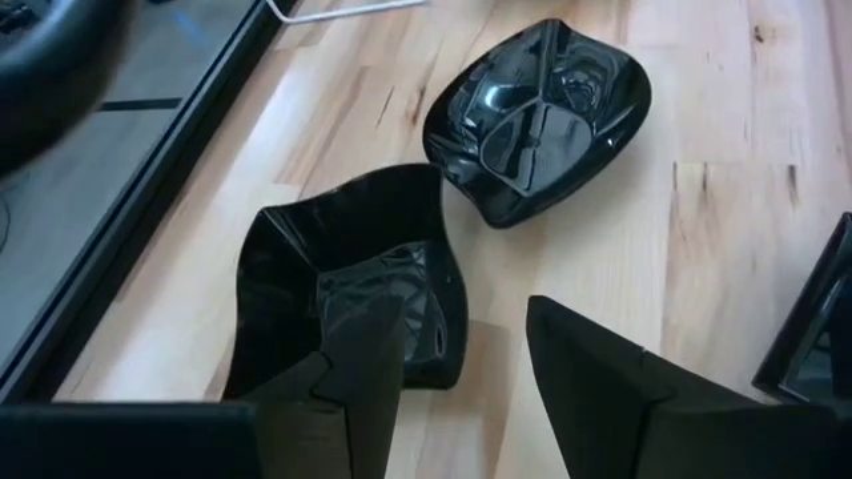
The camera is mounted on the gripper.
- Move the end effector until it points at the rounded plate at (541, 119) — how far in each direction, sideways and vertical? Use a full sentence.
- Along its own axes, the gripper should go toward the rounded plate at (541, 119) by 3.4 centimetres to the right and 4.3 centimetres up.
- How far ahead of the fingertips is the rounded plate at (541, 119), measured along the gripper's pointing direction? Use a full sentence.
- Measured along the approach axis, the fingertips are short of the rounded plate at (541, 119) by 8.2 centimetres.
- How much reach is still needed along the approach axis to get level with the angular black plate at (349, 288)? Use a full sentence.
- Only counting the approach direction, the angular black plate at (349, 288) is forward of the fingertip plane by 7.2 centimetres.
- If I wanted my jaws lined up with the angular black plate at (349, 288), how far would I slide sideways? Use a full sentence.
- To line the gripper up with the angular black plate at (349, 288), it needs to move 4.5 centimetres to the left.
